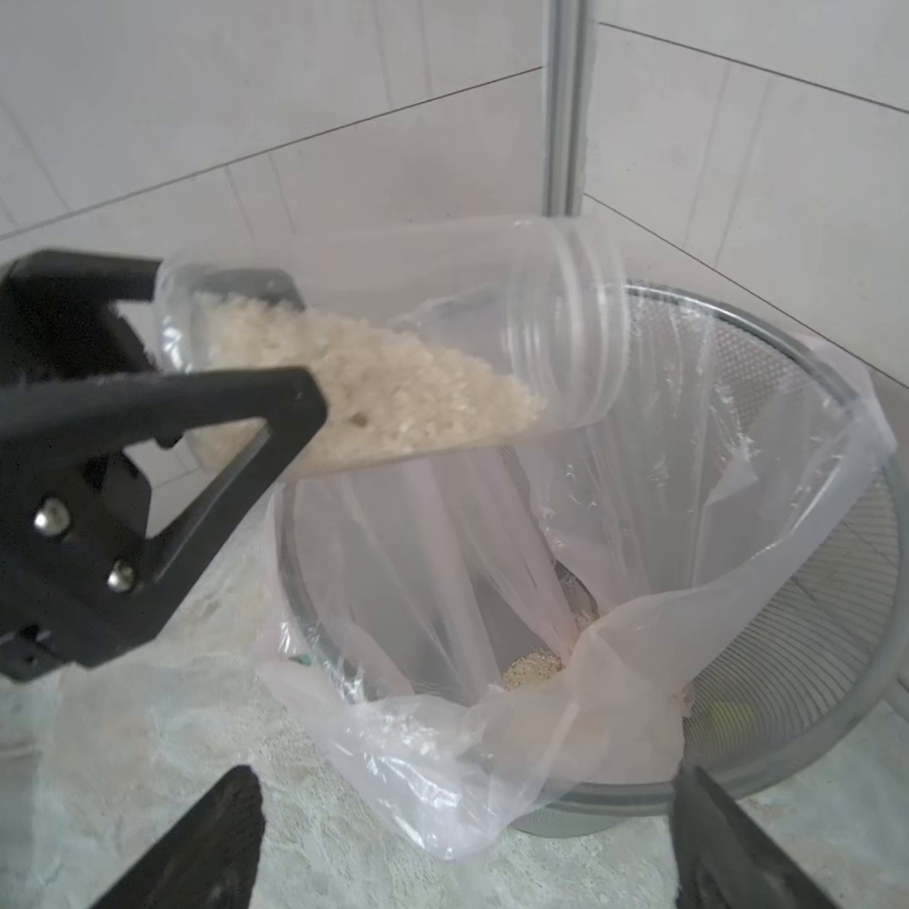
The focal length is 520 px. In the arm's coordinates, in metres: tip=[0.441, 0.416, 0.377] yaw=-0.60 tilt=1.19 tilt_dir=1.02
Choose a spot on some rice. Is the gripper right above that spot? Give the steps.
Rice: at (417, 397)
Going straight down, the gripper lands: below the picture
Offset right in the picture ≈ -0.011 m
Offset up in the picture ≈ 0.090 m
Picture right, in the arm's axes = (cos(yaw), sin(yaw)) = (cos(-0.60), sin(-0.60)) = (0.825, -0.565)
Picture up, in the arm's axes = (-sin(yaw), cos(yaw)) = (0.565, 0.825)
Move = offset right × picture right + offset up × picture up = -0.011 × (0.825, -0.565) + 0.090 × (0.565, 0.825) = (0.042, 0.080) m
New position = tip + move = (0.441, 0.416) + (0.042, 0.080) = (0.483, 0.496) m
Length of the move = √(0.042² + 0.080²) = 0.090 m
Lined up (within 0.02 m)? 0.090 ≥ 0.02, so no
